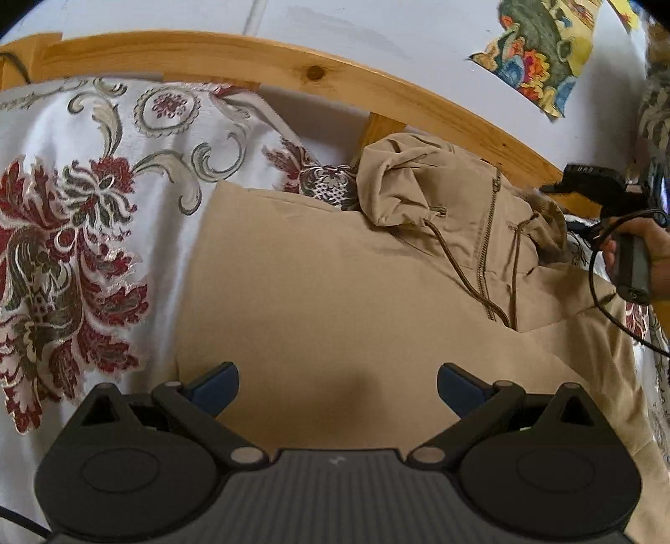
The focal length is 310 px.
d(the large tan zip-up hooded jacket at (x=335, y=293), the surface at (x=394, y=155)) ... 16 cm
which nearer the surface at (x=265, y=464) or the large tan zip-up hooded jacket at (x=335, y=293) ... the surface at (x=265, y=464)
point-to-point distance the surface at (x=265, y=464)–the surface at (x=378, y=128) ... 39 cm
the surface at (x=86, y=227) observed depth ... 15 cm
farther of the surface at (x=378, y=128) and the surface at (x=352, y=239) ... the surface at (x=378, y=128)
